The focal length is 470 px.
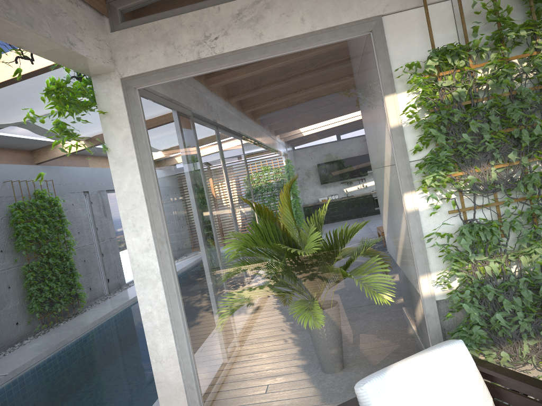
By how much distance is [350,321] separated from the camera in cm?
322

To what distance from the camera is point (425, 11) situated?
2.90 meters

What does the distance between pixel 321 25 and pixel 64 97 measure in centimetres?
173

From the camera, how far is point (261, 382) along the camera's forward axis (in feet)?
10.9

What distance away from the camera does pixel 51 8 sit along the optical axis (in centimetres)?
259

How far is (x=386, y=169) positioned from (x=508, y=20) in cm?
113

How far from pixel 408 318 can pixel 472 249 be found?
64 cm

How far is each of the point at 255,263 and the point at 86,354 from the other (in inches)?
177

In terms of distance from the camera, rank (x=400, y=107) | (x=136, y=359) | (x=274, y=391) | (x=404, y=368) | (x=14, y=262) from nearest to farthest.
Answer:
(x=404, y=368)
(x=400, y=107)
(x=274, y=391)
(x=136, y=359)
(x=14, y=262)

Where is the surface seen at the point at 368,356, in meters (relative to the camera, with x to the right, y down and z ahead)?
(0.67, 1.05, 3.22)

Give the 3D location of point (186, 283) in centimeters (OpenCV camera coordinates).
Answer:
(-60, 57, 336)

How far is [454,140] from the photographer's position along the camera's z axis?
9.28 feet

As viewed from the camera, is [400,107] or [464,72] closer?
[464,72]

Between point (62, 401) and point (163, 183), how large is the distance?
3128 mm

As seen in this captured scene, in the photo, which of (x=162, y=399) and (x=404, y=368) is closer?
(x=404, y=368)

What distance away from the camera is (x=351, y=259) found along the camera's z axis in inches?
126

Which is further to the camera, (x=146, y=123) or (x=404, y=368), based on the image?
(x=146, y=123)

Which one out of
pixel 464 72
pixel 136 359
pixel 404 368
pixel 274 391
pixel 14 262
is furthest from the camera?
pixel 14 262

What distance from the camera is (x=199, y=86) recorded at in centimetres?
327

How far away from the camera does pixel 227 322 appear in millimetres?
3334

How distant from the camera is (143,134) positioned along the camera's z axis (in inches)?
130

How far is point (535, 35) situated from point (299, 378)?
2.67m

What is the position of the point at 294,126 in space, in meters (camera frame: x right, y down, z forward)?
(0.16, -0.52, 3.20)
